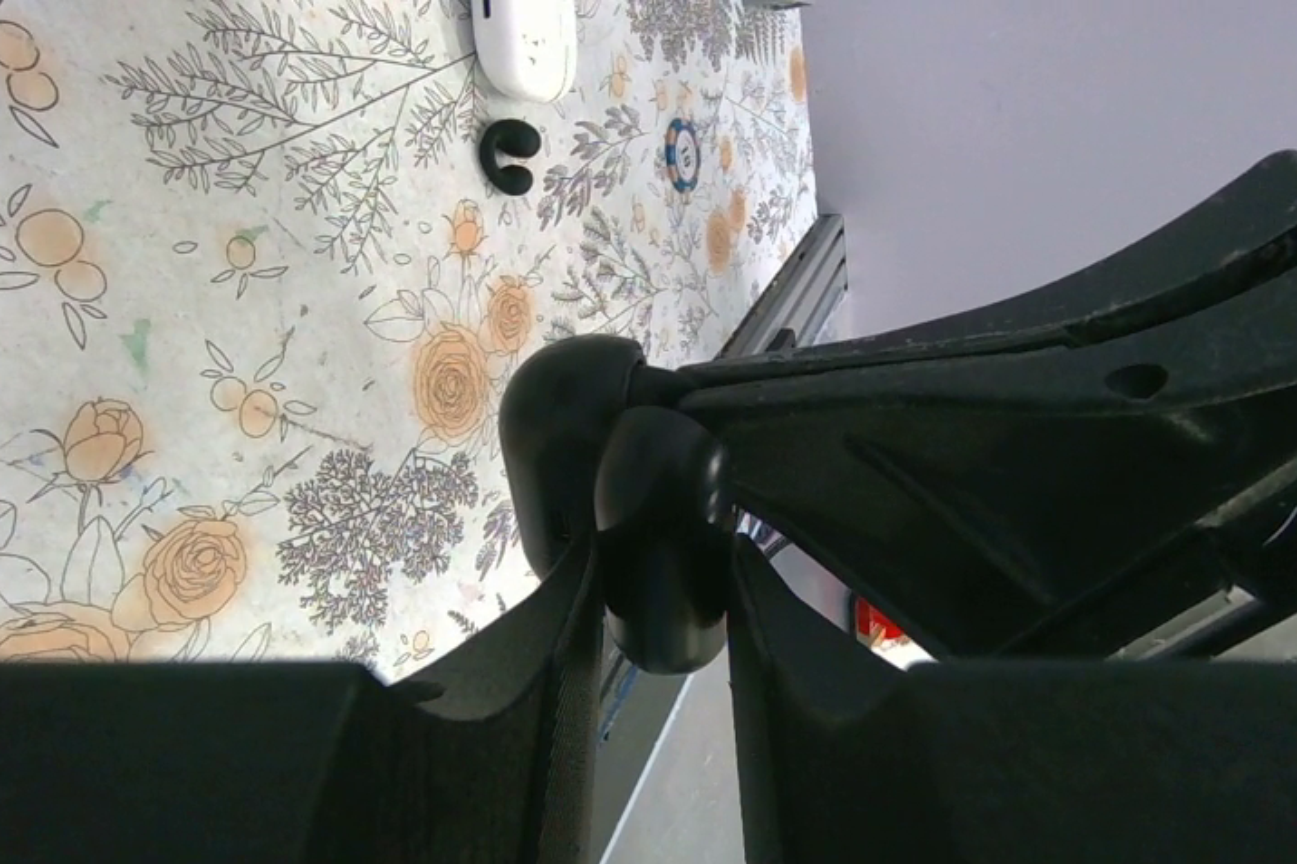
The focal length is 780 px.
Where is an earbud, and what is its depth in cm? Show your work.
Location: (511, 136)
Edges: (501, 191), (514, 120)
Size in pixels = sqrt((514 - 501)^2 + (191 - 120)^2) = 72 px
Actual size ≈ 2.6 cm
Distance from the camera = focal length * actual size / size in pixels = 780 * 2.6 / 72 = 28.2 cm
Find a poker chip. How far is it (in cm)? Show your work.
Location: (682, 144)
Edges: (682, 120), (682, 191)
Size in pixels = 191 - 120 = 71 px
Actual size ≈ 3.8 cm
Distance from the camera = focal length * actual size / size in pixels = 780 * 3.8 / 71 = 41.7 cm
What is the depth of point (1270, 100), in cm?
59.3
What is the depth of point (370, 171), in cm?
23.7
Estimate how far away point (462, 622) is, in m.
0.291
